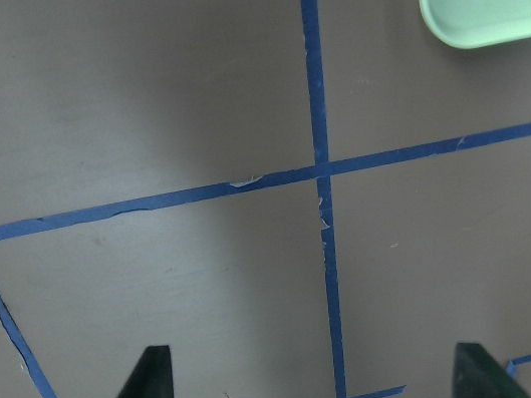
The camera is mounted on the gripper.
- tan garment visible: no
